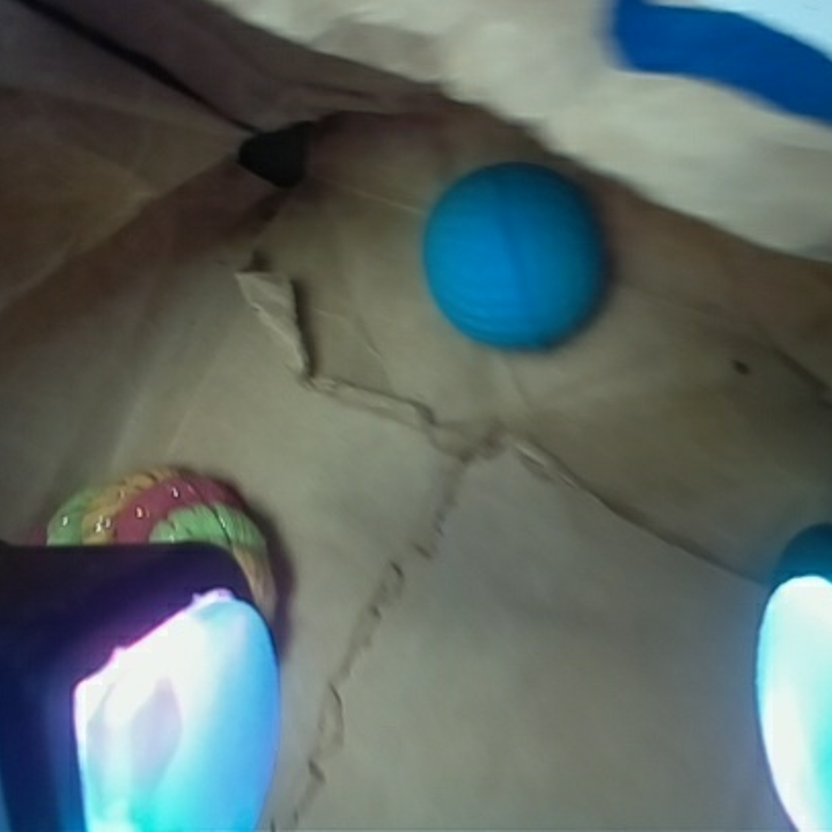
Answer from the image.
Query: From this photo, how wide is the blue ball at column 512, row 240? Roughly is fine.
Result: 4 cm
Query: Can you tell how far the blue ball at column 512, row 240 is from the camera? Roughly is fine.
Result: 14 cm
